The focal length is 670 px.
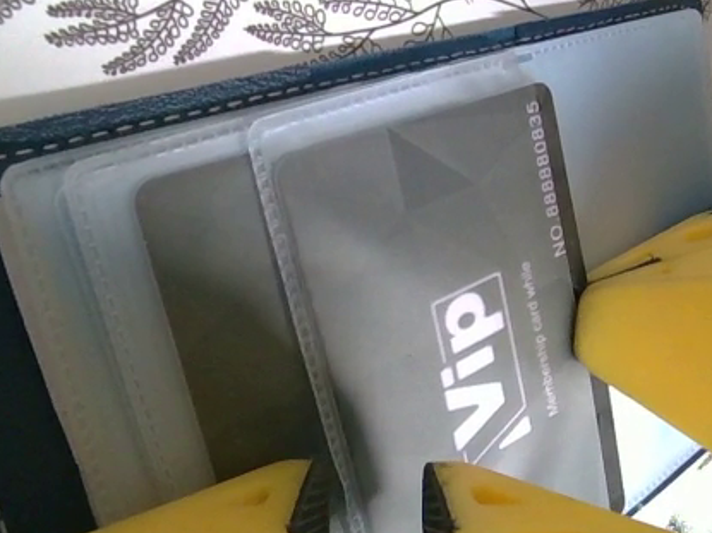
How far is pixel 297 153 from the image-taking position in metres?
0.09

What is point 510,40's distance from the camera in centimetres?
11.8

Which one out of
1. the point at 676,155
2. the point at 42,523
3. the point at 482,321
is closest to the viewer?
the point at 42,523

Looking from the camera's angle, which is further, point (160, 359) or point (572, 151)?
point (572, 151)

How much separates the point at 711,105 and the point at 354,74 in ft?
0.31

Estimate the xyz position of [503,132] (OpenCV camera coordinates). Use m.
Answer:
(0.025, -0.022, 0.111)

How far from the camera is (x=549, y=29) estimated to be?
12.3 cm

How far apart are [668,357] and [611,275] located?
0.064 ft

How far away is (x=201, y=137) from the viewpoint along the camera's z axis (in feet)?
0.28

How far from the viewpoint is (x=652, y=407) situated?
0.360 feet

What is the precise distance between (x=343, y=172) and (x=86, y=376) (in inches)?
1.69

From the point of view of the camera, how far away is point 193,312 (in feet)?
0.28

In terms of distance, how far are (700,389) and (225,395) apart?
7.1 cm

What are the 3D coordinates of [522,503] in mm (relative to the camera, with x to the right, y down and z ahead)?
(19, 27, 77)

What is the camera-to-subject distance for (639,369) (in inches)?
4.36

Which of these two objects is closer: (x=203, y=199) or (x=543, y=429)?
(x=203, y=199)

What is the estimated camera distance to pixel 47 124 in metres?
0.08

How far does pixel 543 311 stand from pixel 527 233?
14 millimetres

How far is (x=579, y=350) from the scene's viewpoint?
12.1 centimetres

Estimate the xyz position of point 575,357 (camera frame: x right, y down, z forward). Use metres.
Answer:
(0.041, 0.017, 0.124)

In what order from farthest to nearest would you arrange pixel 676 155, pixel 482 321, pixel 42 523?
1. pixel 676 155
2. pixel 482 321
3. pixel 42 523

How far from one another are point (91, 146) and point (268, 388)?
3.8 cm

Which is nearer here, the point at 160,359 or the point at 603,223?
the point at 160,359
